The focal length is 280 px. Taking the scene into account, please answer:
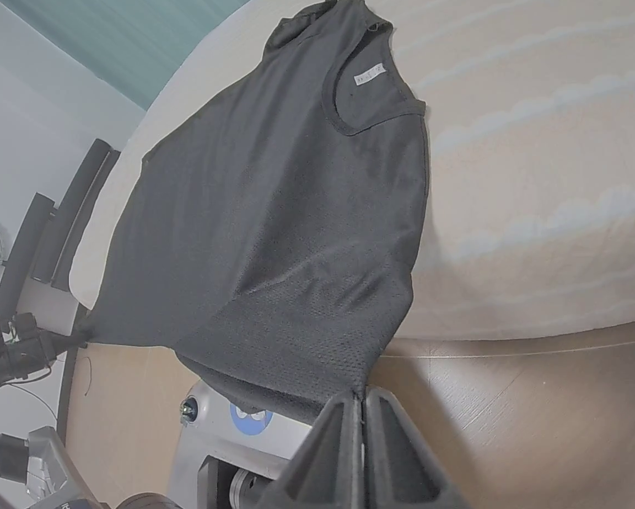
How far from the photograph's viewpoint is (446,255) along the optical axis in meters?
0.165

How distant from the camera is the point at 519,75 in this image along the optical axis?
151mm

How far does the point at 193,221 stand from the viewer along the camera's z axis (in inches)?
13.31

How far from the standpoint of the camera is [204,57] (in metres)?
0.914

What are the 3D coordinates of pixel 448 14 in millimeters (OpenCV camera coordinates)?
(132, -256, 223)

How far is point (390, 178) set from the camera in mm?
179

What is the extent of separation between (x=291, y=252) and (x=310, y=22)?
0.438 metres

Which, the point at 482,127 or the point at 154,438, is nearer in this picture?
the point at 482,127

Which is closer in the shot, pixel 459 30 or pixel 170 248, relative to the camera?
pixel 459 30

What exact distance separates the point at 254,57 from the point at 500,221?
1.840 feet

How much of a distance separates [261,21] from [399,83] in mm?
698

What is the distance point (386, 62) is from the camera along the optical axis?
0.793ft

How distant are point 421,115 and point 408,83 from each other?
5.4 cm

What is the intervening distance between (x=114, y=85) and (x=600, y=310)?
3.143 metres

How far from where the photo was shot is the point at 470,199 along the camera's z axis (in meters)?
0.152

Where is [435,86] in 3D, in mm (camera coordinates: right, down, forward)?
(93, -136, 195)

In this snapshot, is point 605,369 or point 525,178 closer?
point 525,178

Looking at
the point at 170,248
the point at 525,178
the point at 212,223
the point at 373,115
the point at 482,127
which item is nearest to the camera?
the point at 525,178

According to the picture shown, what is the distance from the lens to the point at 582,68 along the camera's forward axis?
0.121 metres

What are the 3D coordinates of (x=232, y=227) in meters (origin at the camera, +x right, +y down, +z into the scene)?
(-0.082, -0.025, 0.271)

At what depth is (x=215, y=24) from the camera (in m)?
1.544

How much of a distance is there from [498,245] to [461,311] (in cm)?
9.0

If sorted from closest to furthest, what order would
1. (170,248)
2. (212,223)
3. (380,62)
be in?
(380,62), (212,223), (170,248)
